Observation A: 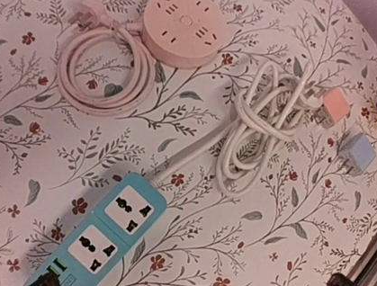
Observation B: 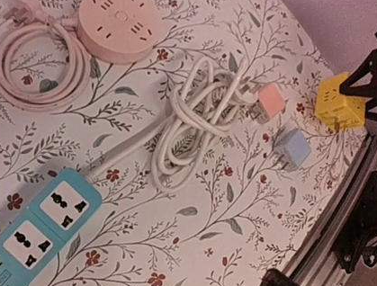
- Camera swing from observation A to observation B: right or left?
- right
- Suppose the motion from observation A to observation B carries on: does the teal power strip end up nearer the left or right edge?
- left
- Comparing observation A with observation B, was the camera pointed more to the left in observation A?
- yes
